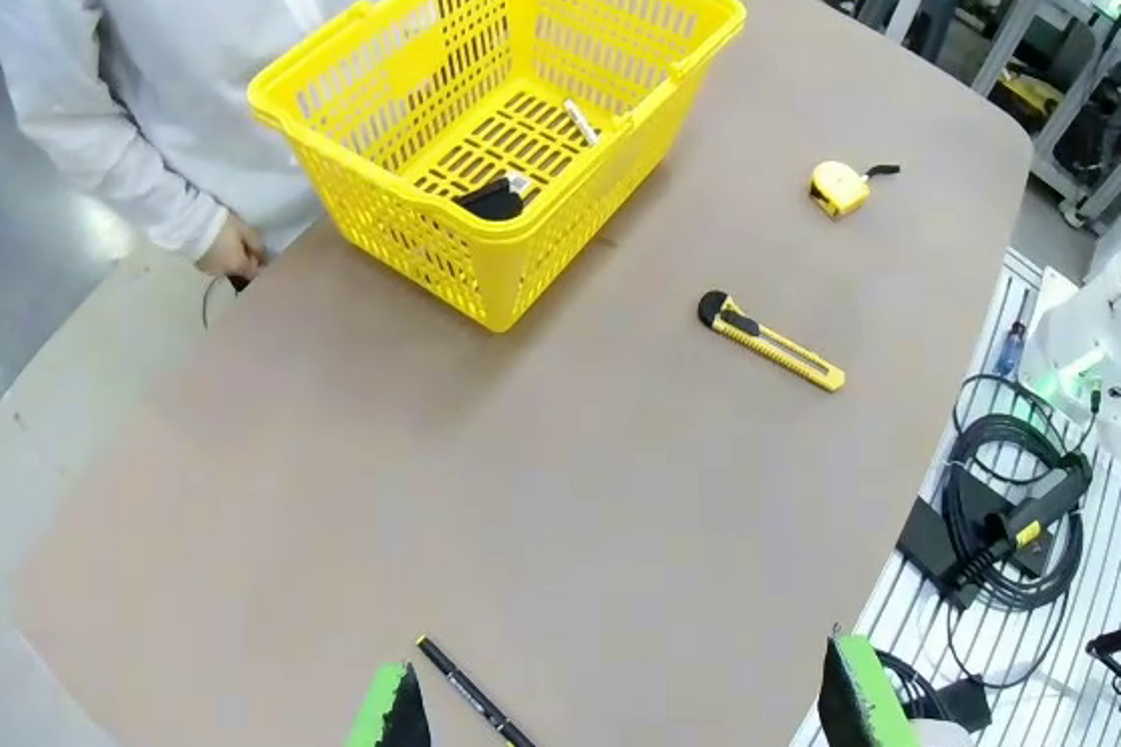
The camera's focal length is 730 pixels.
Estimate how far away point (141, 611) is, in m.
0.502
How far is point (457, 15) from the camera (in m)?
0.586
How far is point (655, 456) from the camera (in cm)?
58.1
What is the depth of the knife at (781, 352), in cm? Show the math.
Physical size ≈ 14.4 cm
Opposite edges: (700, 299), (836, 389)
Size in the image = √((836 - 700)² + (389 - 299)²) = 163 px
Distance = focal length · physical size / size in the image = 730 · 14.4 / 163 = 64.5 cm
